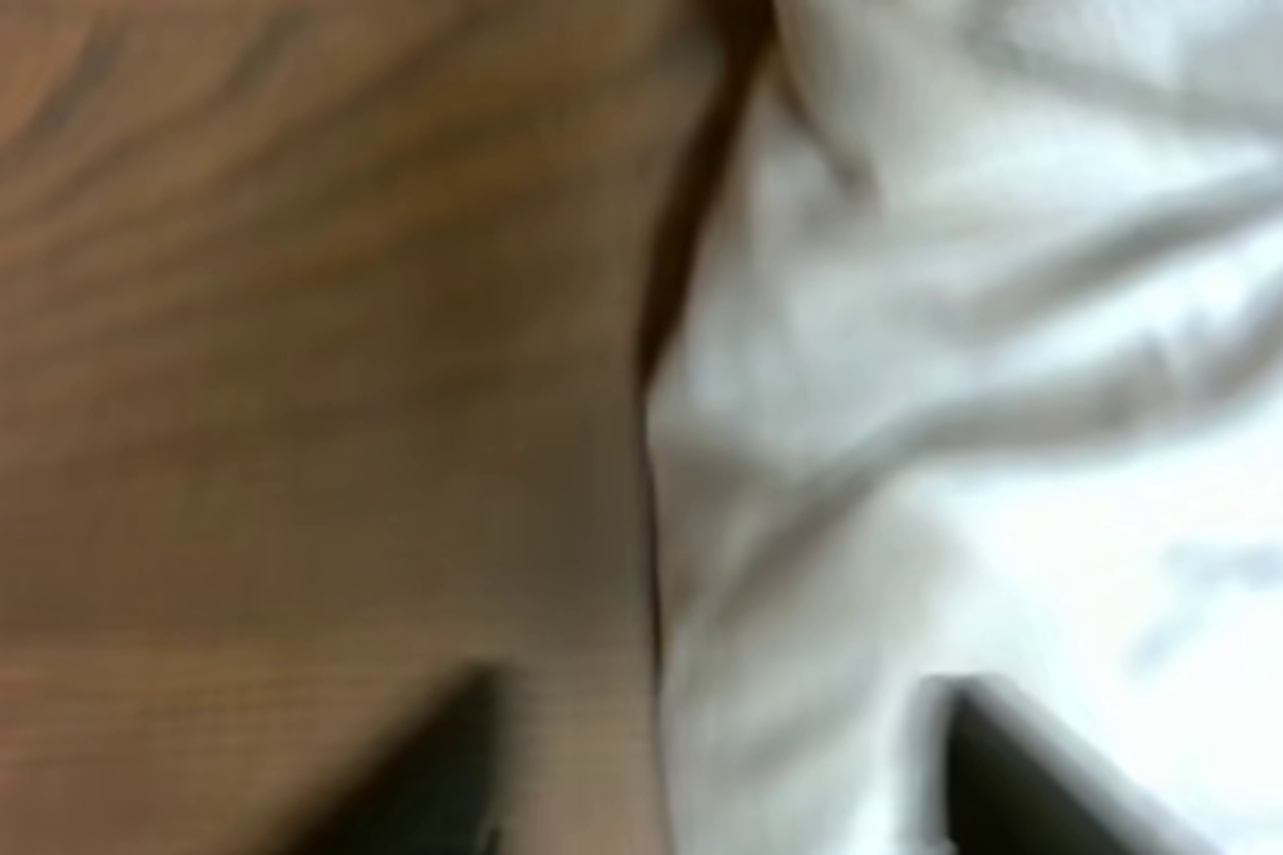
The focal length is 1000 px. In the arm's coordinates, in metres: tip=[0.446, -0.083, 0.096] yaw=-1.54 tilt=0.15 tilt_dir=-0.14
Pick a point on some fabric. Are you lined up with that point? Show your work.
Fabric: pixel (1174, 401)
Going straight down, the gripper lands at: (708, 374)
Error right in the image ≈ 0.088 m
Error up in the image ≈ -0.002 m
Image right, in the arm's axes = (cos(yaw), sin(yaw)) = (cos(-1.54), sin(-1.54)) = (0.031, -1.000)
Image up, in the arm's axes = (-sin(yaw), cos(yaw)) = (1.000, 0.031)
Move = error right × image right + error up × image up = 0.088 × (0.031, -1.000) + (-0.002) × (1.000, 0.031) = (0.001, -0.088) m
New position = tip + move = (0.446, -0.083) + (0.001, -0.088) = (0.447, -0.171) m
Distance to move = √(0.001² + (-0.088)²) = 0.088 m
Lined up (within 0.02 m)? 0.088 ≥ 0.02, so no
